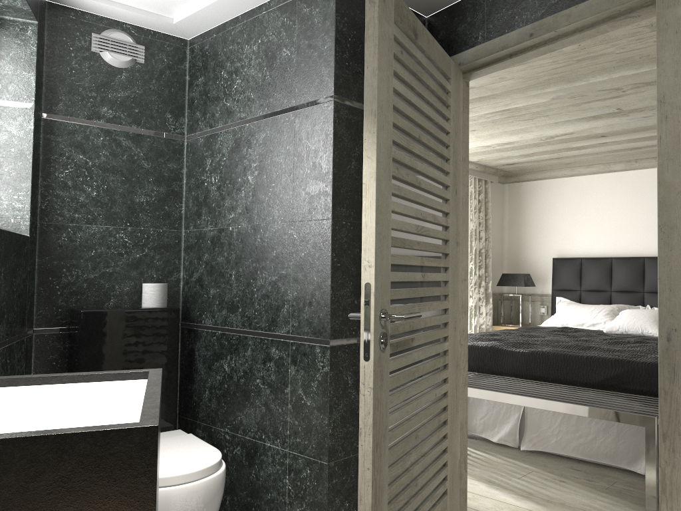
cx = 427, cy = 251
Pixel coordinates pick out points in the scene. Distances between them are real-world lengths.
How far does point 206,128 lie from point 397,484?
231 centimetres

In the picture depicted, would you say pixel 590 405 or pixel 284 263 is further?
pixel 590 405

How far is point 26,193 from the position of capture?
285 cm

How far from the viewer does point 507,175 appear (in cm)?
813

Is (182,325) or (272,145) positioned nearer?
(272,145)

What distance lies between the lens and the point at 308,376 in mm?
2716

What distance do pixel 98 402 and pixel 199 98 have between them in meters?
2.15

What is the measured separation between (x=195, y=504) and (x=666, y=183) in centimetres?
229

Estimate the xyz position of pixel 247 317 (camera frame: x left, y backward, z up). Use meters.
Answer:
(0.94, -3.04, -0.35)

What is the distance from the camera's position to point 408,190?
230cm

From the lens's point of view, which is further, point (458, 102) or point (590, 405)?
point (590, 405)

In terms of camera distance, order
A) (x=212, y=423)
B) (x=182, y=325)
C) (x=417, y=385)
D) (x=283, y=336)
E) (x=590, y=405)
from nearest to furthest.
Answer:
(x=417, y=385) < (x=283, y=336) < (x=212, y=423) < (x=182, y=325) < (x=590, y=405)

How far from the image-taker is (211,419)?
10.6 ft

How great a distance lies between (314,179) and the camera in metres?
2.74

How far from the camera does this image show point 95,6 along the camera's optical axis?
314cm

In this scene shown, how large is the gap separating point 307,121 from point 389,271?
1.07 meters

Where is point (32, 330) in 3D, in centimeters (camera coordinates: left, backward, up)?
(202, -296, -40)

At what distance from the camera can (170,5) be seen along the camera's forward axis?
317cm

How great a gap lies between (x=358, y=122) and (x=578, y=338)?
359cm

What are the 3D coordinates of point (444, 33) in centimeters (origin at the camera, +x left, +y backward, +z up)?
(-9, -309, 116)

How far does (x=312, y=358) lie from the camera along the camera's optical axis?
106 inches

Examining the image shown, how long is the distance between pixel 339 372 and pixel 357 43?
156 cm

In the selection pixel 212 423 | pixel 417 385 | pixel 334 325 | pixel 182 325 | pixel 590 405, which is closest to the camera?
pixel 417 385
